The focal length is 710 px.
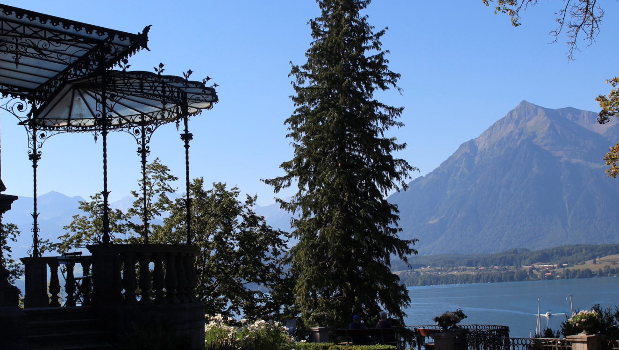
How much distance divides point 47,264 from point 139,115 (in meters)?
5.20

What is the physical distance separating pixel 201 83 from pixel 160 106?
278cm

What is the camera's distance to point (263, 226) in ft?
108

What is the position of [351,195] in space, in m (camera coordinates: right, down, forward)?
(1.69, 0.82, 28.42)

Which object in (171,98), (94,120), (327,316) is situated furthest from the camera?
(327,316)

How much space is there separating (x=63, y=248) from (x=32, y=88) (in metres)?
15.6

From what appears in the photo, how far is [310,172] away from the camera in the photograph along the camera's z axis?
3019 cm

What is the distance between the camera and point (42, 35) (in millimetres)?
12006

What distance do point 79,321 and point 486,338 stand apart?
1156 centimetres

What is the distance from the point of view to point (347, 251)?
2870cm

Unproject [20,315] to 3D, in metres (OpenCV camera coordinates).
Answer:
(-3.45, 1.67, 8.44)

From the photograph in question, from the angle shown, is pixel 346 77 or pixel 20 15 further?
pixel 346 77

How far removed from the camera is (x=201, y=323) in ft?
39.8

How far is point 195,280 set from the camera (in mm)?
12308

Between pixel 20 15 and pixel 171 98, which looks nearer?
pixel 20 15

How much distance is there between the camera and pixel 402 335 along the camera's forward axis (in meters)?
26.9

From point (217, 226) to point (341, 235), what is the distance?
6.62m

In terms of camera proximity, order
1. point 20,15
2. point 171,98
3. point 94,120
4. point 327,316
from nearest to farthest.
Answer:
point 20,15
point 171,98
point 94,120
point 327,316

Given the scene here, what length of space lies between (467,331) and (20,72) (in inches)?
518

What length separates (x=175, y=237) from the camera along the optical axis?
3201 centimetres

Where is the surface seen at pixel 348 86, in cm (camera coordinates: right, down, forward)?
(160, -362, 2904)

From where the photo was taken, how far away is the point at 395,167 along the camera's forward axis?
1199 inches

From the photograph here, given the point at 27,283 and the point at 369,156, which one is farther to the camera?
the point at 369,156
